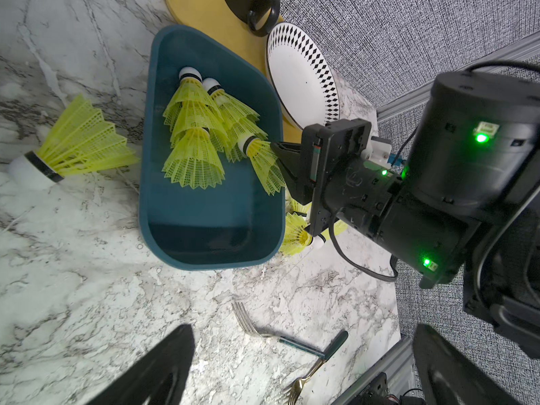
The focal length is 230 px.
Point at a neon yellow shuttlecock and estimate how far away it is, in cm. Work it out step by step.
Position in the image: (192, 167)
Endpoints: (165, 174), (216, 151)
Size in the image = sqrt((216 - 165)**2 + (174 - 151)**2) = 56 px
True size ~ 5.7 cm
Depth = focal length * true size / size in the image = 230 * 5.7 / 56 = 23.4 cm
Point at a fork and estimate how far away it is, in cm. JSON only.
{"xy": [246, 324], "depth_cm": 30.4}
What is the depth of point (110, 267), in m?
0.218
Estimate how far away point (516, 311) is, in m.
0.116
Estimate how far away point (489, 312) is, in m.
0.126
